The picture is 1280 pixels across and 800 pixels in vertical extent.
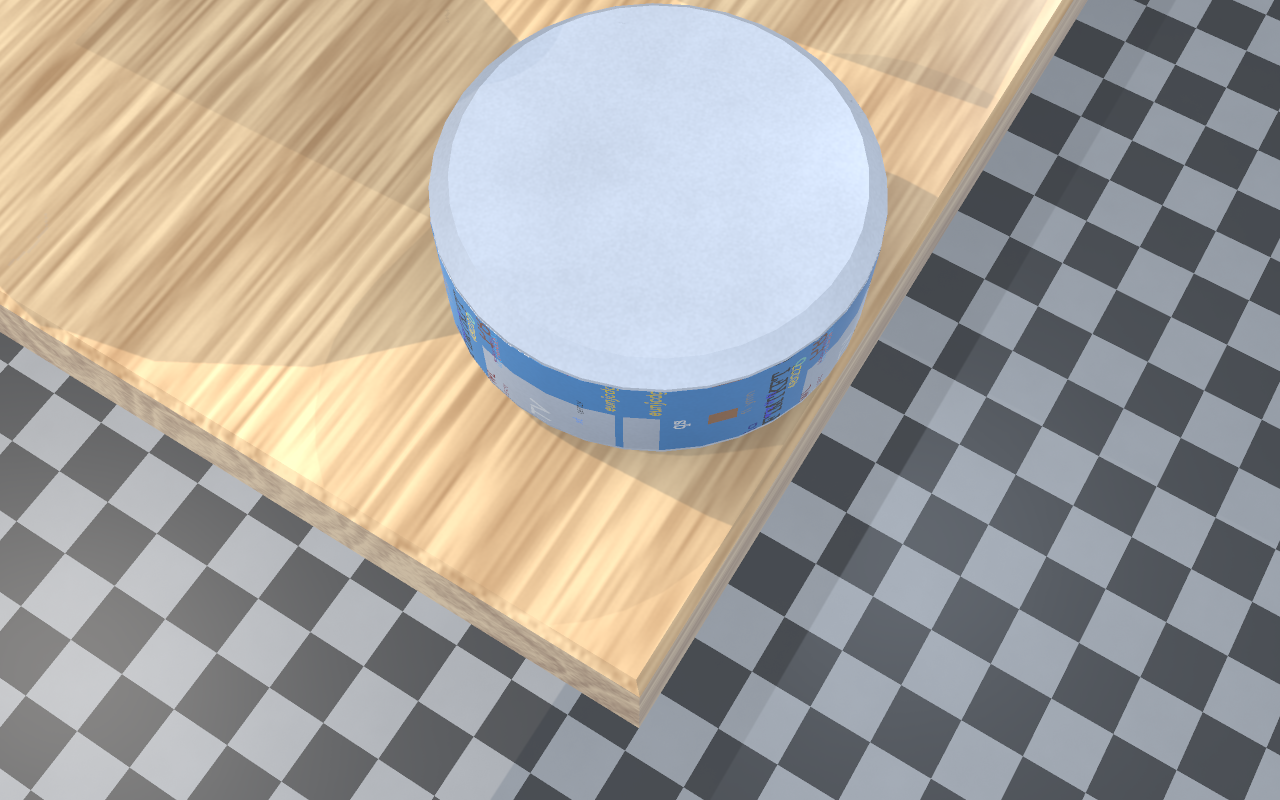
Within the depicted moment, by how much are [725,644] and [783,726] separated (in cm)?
6.8

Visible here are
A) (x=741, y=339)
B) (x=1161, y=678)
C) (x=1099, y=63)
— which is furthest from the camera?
(x=1099, y=63)

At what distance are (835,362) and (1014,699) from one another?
0.753 meters

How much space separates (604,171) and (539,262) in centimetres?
2.2

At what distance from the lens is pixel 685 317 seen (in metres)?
0.247

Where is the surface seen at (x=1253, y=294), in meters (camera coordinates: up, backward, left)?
(0.082, -1.102, -0.474)

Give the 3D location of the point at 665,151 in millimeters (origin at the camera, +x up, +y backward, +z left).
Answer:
(46, -262, -5)

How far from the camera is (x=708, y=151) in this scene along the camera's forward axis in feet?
0.860

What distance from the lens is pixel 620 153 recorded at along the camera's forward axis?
262 millimetres

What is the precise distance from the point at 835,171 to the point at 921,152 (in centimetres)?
5.2

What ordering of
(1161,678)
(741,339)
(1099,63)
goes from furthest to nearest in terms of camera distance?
(1099,63) → (1161,678) → (741,339)

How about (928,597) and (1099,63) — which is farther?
(1099,63)

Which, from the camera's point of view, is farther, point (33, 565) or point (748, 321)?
point (33, 565)

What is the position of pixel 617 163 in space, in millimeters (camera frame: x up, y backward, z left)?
(43, -261, 4)

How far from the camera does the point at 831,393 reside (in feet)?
0.940

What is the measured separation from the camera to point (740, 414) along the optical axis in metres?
0.261

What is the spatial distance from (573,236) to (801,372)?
0.048 metres

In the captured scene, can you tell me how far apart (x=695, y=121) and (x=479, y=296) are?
0.053 m

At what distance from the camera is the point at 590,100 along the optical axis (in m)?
0.267

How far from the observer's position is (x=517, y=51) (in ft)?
0.892

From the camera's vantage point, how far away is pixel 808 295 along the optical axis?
0.249 m

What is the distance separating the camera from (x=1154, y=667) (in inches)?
38.41
